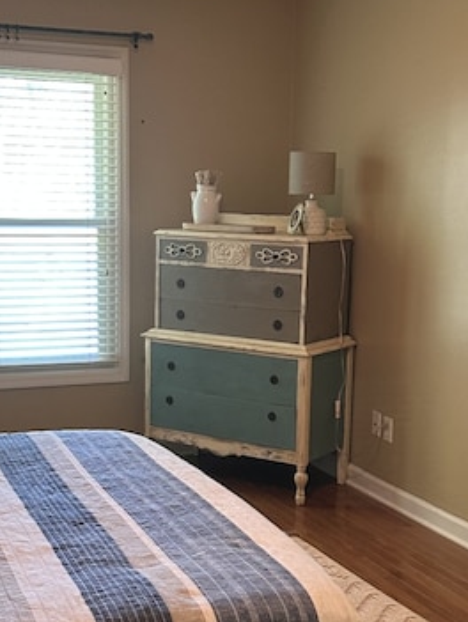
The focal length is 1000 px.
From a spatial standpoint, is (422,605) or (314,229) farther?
(314,229)

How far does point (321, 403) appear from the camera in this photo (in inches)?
178

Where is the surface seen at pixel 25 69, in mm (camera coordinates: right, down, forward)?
(-968, -1115, 4698)

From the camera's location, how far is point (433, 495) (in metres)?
4.23

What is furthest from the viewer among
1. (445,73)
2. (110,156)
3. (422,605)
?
(110,156)

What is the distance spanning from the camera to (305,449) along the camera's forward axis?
14.4ft

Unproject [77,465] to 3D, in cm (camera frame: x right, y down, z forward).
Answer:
(-40, 40, 254)

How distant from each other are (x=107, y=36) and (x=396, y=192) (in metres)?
1.57

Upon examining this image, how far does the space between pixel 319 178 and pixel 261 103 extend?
0.85 metres

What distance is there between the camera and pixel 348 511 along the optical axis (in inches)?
172

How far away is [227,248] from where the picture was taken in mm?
4514

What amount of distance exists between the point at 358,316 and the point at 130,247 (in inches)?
46.9

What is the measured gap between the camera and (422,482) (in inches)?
169

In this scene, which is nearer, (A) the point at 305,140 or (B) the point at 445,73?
(B) the point at 445,73

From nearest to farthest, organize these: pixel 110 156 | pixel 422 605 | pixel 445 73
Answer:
1. pixel 422 605
2. pixel 445 73
3. pixel 110 156

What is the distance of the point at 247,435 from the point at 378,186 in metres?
1.27

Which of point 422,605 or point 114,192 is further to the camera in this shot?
point 114,192

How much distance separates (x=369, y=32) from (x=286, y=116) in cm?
79

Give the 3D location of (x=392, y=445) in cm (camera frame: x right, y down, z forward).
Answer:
(72, 61, 451)

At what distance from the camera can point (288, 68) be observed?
5.25 m

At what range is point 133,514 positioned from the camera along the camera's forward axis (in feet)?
7.11

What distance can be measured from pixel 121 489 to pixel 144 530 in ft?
0.95

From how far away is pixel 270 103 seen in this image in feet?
17.2
